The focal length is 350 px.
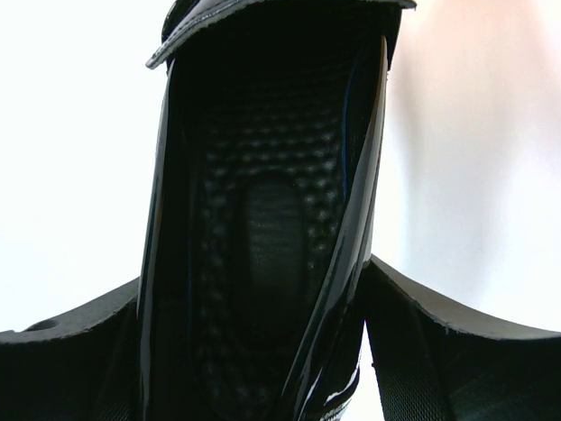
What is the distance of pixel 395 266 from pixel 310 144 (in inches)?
7.64

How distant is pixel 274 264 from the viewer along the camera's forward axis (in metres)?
0.104

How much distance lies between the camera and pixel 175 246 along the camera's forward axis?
104 millimetres

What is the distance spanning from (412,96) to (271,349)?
26.8cm

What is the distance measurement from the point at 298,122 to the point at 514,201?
0.205m

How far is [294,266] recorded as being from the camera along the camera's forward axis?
10.3cm

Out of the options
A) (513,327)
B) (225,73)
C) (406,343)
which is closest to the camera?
(513,327)

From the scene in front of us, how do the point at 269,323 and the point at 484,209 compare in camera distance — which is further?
the point at 484,209

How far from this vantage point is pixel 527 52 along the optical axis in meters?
0.261

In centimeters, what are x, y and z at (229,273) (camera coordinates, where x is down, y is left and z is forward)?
(1.9, 1.5, 10.6)

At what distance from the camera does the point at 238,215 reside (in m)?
0.109

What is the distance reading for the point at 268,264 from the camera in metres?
0.105

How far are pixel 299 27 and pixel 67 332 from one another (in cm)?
10.8

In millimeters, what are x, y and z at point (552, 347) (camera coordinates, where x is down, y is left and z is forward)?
(17, -35, 45)

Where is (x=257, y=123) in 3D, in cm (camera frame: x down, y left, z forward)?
(-2.8, 0.7, 11.3)

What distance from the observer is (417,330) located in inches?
3.41

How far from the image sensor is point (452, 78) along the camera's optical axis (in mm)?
285

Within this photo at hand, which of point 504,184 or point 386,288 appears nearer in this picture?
point 386,288

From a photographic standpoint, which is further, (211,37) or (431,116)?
(431,116)

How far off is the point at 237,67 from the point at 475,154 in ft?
0.711

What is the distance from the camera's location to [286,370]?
3.93 inches

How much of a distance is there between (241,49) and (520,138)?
0.746 feet

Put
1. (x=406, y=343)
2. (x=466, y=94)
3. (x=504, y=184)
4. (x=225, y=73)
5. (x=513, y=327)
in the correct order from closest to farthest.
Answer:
1. (x=513, y=327)
2. (x=406, y=343)
3. (x=225, y=73)
4. (x=504, y=184)
5. (x=466, y=94)
